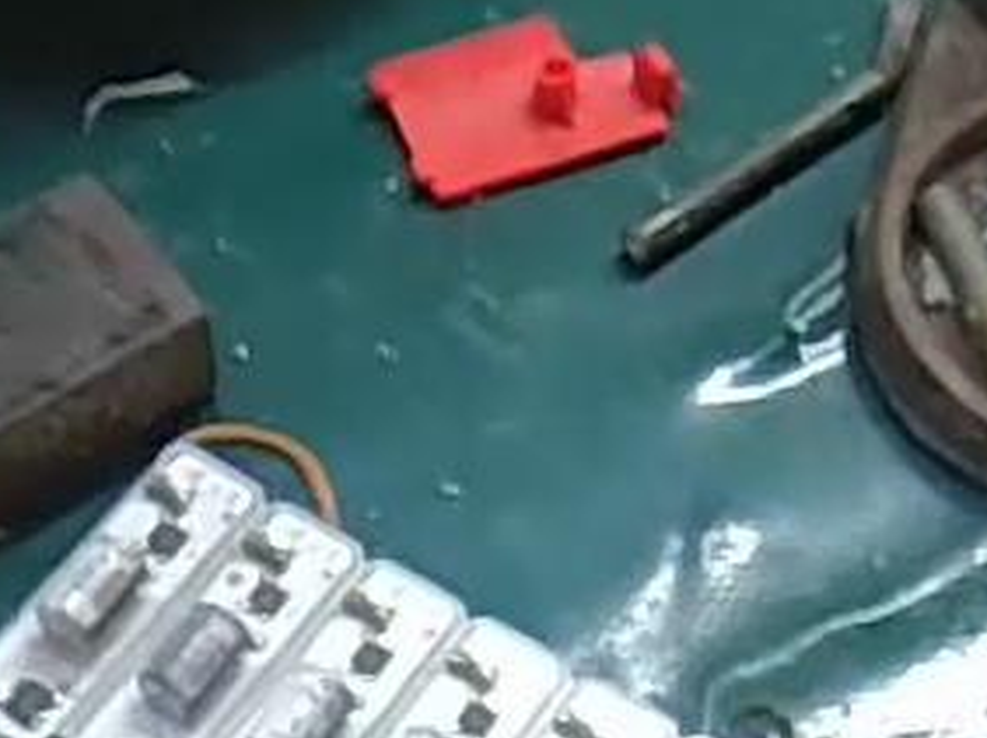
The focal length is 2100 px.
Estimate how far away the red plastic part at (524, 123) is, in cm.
30.0
